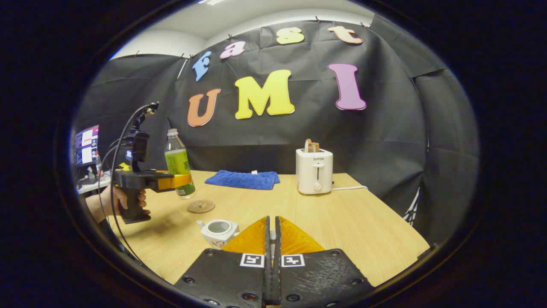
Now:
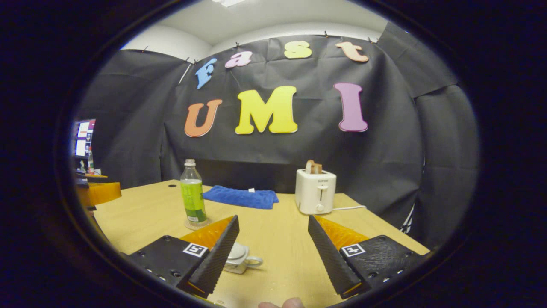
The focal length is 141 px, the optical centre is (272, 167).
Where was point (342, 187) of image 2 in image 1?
[343, 166]
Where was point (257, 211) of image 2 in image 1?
[258, 191]
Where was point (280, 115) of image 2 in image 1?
[277, 98]
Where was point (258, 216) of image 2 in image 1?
[257, 197]
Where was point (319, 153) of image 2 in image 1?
[317, 132]
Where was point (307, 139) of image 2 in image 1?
[305, 119]
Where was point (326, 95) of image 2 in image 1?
[321, 76]
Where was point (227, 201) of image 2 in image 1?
[229, 184]
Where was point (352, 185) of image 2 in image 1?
[354, 164]
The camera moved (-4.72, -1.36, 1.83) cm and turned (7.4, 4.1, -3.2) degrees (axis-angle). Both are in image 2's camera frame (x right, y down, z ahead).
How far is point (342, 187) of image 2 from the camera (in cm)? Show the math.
In image 1: (343, 166)
Lens distortion: too large to triangulate
Depth ≈ 70.9 cm
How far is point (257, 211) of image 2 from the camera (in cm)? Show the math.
In image 1: (258, 191)
Lens distortion: too large to triangulate
Depth ≈ 49.9 cm
